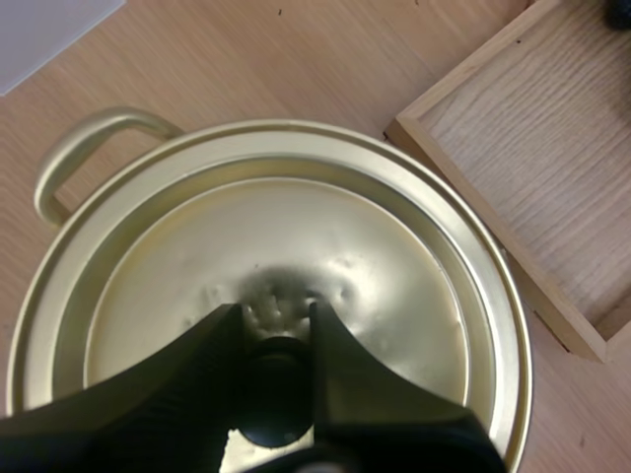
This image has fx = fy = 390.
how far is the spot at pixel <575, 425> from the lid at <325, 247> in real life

7.2 inches

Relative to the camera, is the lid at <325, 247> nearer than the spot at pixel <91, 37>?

yes

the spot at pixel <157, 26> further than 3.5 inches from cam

yes

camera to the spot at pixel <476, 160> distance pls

8.1 inches

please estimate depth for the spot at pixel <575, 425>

8.2 inches

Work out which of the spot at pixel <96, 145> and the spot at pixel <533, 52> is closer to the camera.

the spot at pixel <96, 145>

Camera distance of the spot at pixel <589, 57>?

8.3 inches

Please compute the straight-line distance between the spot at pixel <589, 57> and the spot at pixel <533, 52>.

1.2 inches

